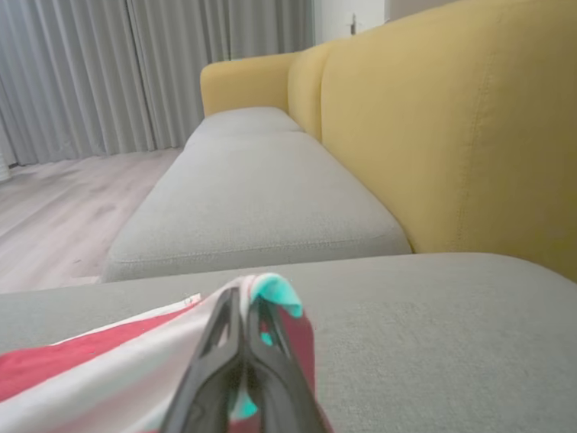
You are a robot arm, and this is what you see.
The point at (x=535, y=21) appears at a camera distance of 52.6 centimeters.
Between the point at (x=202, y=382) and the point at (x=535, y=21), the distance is 62.1 centimeters.
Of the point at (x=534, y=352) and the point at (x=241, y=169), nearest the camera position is the point at (x=534, y=352).
